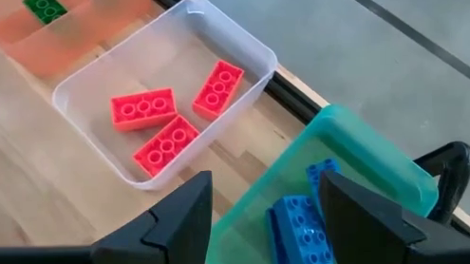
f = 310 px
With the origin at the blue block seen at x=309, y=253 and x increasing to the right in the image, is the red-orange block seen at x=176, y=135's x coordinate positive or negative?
negative
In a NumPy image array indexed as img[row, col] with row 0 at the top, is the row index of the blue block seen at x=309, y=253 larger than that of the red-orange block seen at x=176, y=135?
yes
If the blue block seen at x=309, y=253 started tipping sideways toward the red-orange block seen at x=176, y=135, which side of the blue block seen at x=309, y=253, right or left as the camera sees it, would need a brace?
left
